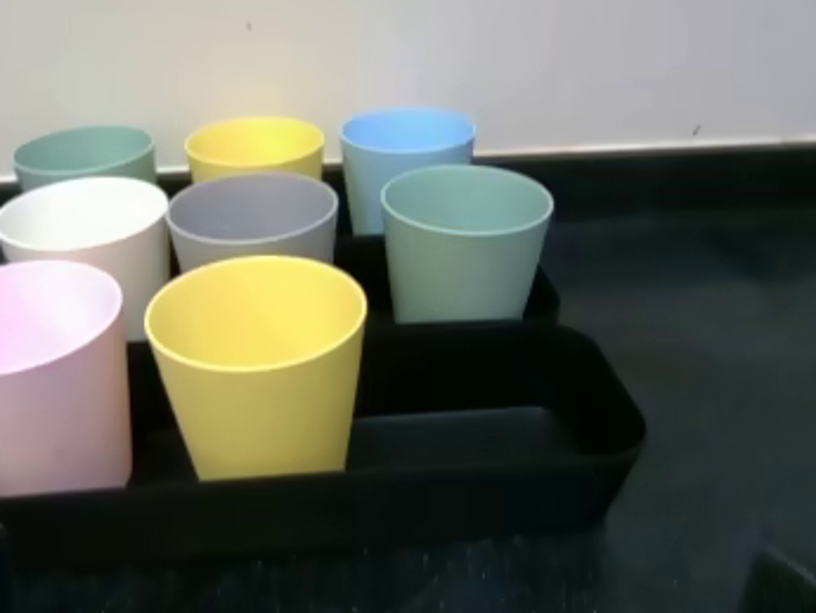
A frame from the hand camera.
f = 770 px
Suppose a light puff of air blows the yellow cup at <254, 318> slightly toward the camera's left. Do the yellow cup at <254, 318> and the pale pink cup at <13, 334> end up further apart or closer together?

closer together

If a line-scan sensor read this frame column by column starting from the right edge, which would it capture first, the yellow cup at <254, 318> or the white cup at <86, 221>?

the yellow cup

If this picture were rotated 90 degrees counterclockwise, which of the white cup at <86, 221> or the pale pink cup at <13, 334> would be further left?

the white cup

